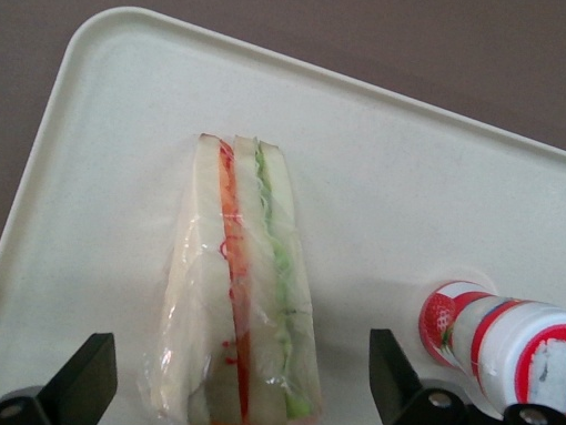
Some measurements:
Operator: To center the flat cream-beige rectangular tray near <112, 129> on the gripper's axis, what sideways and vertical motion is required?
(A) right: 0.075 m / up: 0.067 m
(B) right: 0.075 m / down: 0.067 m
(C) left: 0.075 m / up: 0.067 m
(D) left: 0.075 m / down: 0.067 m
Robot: (C) left: 0.075 m / up: 0.067 m
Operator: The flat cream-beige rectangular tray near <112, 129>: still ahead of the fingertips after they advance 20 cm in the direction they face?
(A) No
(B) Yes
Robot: (A) No
